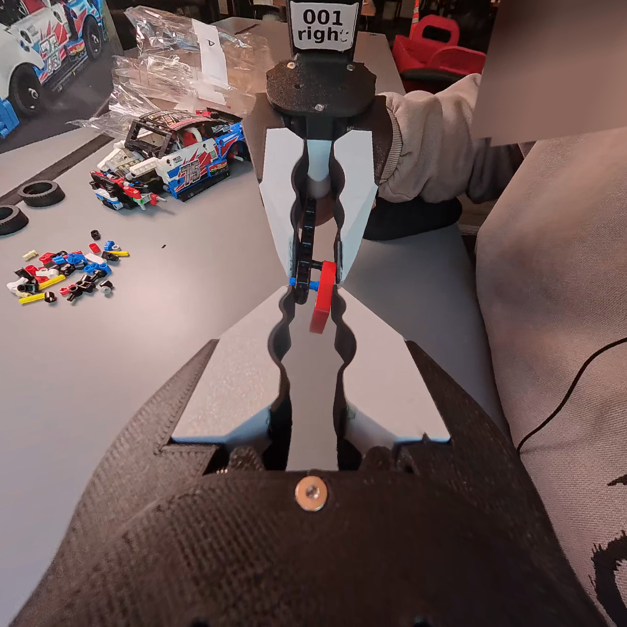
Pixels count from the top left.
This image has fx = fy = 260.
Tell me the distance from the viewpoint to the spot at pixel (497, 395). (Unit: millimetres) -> roughly 224 mm
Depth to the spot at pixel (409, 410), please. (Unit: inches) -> roughly 2.8 in
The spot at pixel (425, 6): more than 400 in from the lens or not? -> nope
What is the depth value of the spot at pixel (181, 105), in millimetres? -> roughly 443 mm
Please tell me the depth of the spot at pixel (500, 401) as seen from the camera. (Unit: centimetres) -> roughly 21.8 cm
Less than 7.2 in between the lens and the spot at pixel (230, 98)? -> nope
